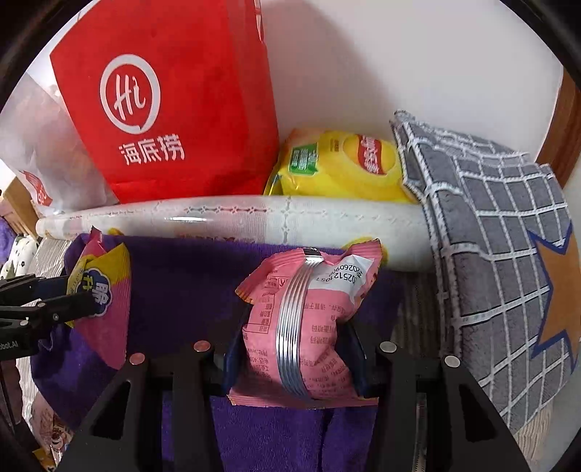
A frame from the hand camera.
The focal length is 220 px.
Can you tell how far the point at column 313, row 260 is from the camera (millimetres)? A rough figure will do. Return JSON.
Answer: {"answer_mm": 103}
What depth does the camera see the point at column 374, row 230 at (millimetres)? A rough figure will do. Return JSON.
Answer: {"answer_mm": 160}
Answer this for the image: the point at column 169, row 194 closer to the camera than the point at column 195, row 79? Return JSON.
Answer: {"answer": false}
I'd like the distance from the camera to the point at column 155, row 367. I need it in millimetres. A rough figure will do. Return JSON.
Answer: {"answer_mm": 62}
How far away does the point at column 203, row 223 sit from the point where this was shot (millimetres)? A rough figure will do. Return JSON.
Answer: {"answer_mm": 169}
Tell me the distance from the viewpoint to the point at column 393, row 146. I need it in millimetres. A rough figure will do. Return JSON.
Answer: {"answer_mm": 224}
In the actual world, the point at column 155, row 367 is how far from the point at column 313, row 260 (millimetres)? A rough figure will do. Return JSON.
Answer: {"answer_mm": 82}
